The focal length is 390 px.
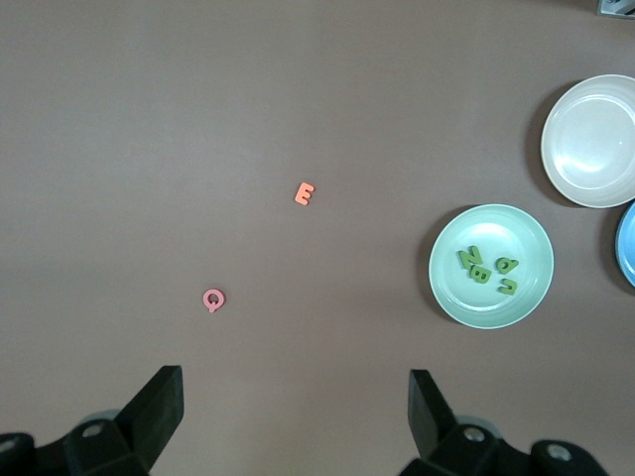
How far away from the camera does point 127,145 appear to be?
1.939 ft

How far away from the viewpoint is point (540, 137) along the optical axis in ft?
1.98

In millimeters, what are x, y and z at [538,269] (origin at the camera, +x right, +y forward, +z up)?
(348, 611, -43)

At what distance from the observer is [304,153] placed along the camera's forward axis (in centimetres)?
59.8

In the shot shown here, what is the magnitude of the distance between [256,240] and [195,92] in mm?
244

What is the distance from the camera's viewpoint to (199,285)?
619mm

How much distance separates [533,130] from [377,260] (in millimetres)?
319

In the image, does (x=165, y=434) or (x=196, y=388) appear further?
(x=196, y=388)

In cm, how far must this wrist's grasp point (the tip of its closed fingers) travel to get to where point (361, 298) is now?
47.0

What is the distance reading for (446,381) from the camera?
646mm

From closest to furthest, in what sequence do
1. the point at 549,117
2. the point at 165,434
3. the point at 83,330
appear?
the point at 165,434 < the point at 549,117 < the point at 83,330

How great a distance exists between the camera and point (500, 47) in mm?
585

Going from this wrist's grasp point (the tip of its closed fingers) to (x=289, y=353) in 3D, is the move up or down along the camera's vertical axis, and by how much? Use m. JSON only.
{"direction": "down", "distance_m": 0.122}

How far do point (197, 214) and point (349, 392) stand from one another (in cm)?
38.4

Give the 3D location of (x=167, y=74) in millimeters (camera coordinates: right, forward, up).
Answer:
(-233, 580, 255)

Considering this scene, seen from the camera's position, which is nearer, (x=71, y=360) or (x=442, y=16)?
(x=442, y=16)

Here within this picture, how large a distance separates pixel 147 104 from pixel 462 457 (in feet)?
2.08

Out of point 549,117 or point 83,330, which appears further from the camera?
point 83,330

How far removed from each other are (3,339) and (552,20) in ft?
3.29

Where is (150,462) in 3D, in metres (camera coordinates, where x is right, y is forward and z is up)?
(-0.055, 0.123, -0.071)

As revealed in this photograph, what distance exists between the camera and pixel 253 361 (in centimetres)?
63.6

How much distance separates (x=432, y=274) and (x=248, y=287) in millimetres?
291

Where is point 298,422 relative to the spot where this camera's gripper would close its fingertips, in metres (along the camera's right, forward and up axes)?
(-0.028, 0.486, -0.244)

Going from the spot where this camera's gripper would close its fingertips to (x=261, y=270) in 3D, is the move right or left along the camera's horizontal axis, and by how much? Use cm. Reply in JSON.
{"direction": "left", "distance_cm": 8.4}

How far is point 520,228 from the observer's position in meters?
0.61

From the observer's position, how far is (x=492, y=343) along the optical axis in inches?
25.18

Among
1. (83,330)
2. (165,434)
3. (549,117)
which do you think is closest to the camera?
(165,434)
